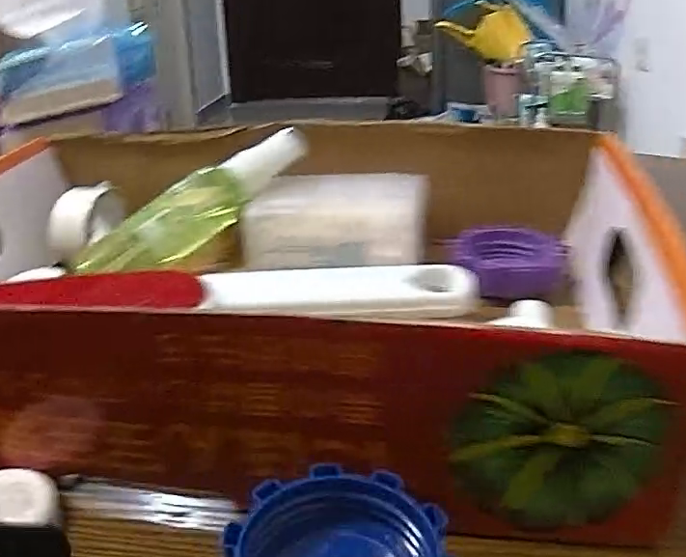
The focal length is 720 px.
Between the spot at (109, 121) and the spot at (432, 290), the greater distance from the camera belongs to the spot at (109, 121).
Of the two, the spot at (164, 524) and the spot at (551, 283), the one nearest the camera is the spot at (164, 524).
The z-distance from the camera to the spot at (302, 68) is four hundred sixty-six centimetres.
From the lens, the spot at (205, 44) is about four hundred thirty-nine centimetres away.
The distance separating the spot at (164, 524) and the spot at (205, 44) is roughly four hundred fifty-five centimetres.
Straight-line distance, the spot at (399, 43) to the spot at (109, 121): four hundred twenty-nine centimetres.
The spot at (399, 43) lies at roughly four hundred fifty-five centimetres from the camera.
